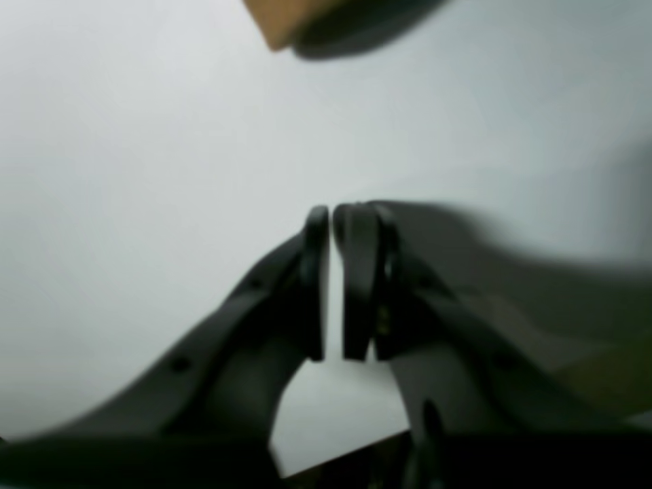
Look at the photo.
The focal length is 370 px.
the spot at x=198, y=356 depth from viewpoint = 2.5 inches
which nearer the spot at x=296, y=107 vs the spot at x=586, y=56 = the spot at x=586, y=56
the spot at x=445, y=36 vs the spot at x=572, y=343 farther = the spot at x=572, y=343
more distant: the spot at x=239, y=121 or the spot at x=564, y=166 = the spot at x=239, y=121
true distance the spot at x=572, y=343 to the spot at x=586, y=56 = 3.7 inches
